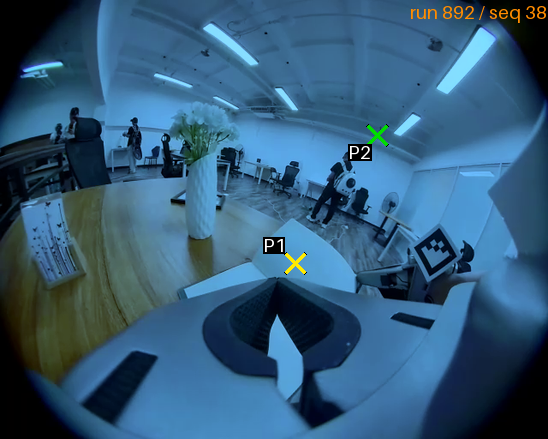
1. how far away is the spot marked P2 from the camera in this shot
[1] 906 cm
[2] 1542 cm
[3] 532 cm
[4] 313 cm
4
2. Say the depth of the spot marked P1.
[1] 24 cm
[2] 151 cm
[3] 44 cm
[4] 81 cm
1
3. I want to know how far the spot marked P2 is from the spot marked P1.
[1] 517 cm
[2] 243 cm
1
